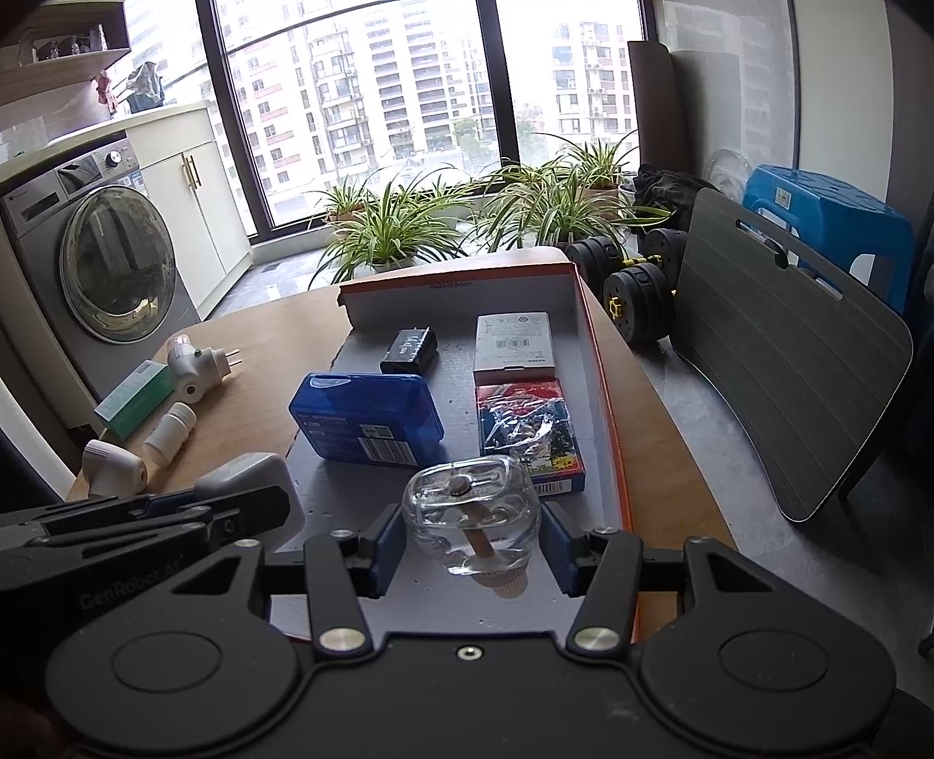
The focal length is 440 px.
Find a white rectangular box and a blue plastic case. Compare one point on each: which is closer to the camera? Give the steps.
White rectangular box: pixel (513, 344), depth ≈ 32.4 cm
Blue plastic case: pixel (384, 420), depth ≈ 24.8 cm
Compare the depths: 24.8 < 32.4
Closer to the camera: blue plastic case
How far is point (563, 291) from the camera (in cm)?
37.9
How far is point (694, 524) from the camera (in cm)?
21.7
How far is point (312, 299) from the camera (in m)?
0.516
